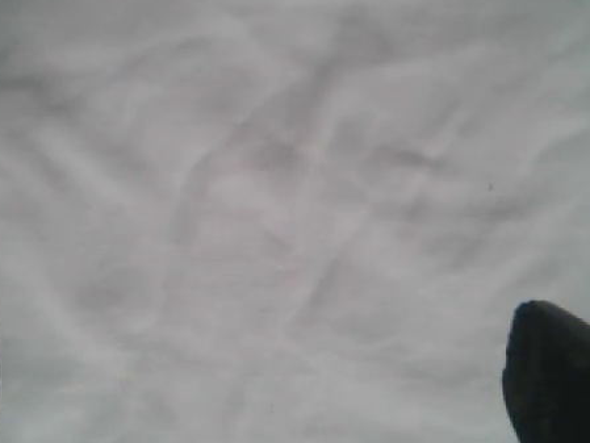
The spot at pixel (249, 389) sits 7.5 in from the camera.
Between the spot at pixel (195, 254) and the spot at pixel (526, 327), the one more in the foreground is the spot at pixel (526, 327).
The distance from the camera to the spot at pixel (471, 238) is 7.1 in.
